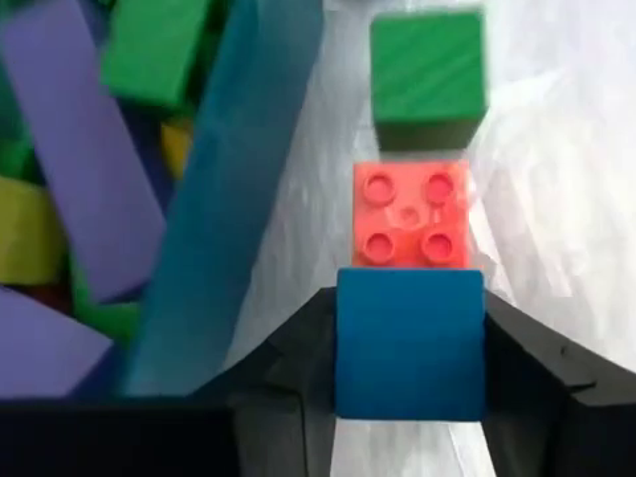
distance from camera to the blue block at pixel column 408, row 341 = 8.2 centimeters
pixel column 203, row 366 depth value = 12.2 centimeters
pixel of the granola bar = no granola bar visible
